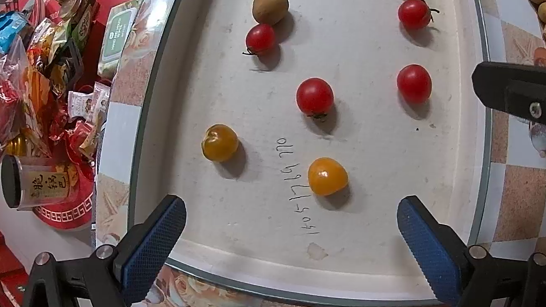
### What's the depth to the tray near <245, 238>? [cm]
15.1 centimetres

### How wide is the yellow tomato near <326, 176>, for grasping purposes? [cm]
2.1 centimetres

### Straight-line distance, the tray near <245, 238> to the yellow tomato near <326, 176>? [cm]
6.8 centimetres

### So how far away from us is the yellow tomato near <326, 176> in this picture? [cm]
13.6 centimetres

